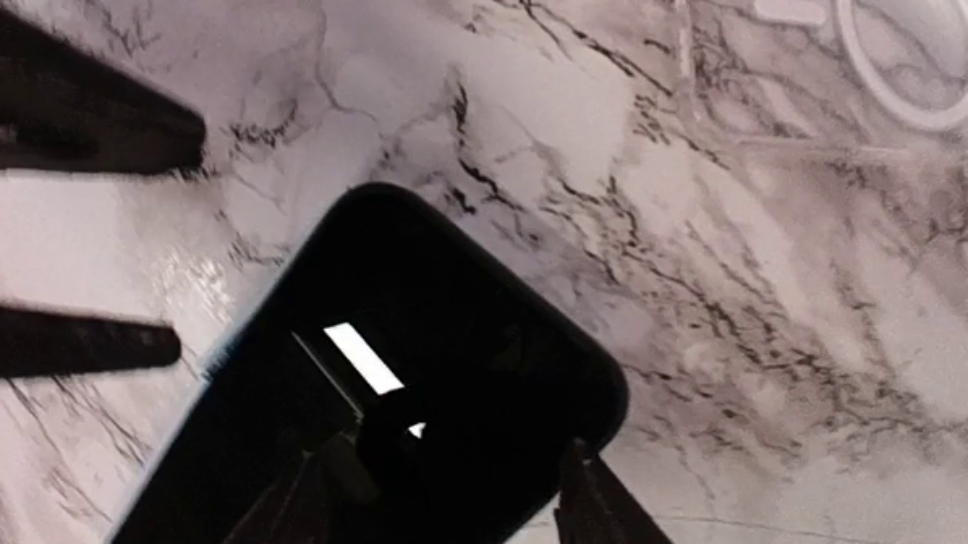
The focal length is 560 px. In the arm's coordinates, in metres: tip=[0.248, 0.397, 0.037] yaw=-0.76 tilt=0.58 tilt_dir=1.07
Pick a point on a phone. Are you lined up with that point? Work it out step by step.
Phone: at (397, 344)
Where the gripper would land: (449, 467)
Error right in the image ≈ -0.010 m
Error up in the image ≈ 0.025 m
Image right, in the arm's axes = (cos(yaw), sin(yaw)) = (cos(-0.76), sin(-0.76)) = (0.725, -0.689)
Image up, in the arm's axes = (-sin(yaw), cos(yaw)) = (0.689, 0.725)
Move = error right × image right + error up × image up = -0.010 × (0.725, -0.689) + 0.025 × (0.689, 0.725) = (0.010, 0.025) m
Goal = tip + move = (0.248, 0.397) + (0.010, 0.025) = (0.258, 0.422) m
Distance to move = √(0.010² + 0.025²) = 0.027 m
Lined up (within 0.02 m)? 0.027 ≥ 0.02, so no
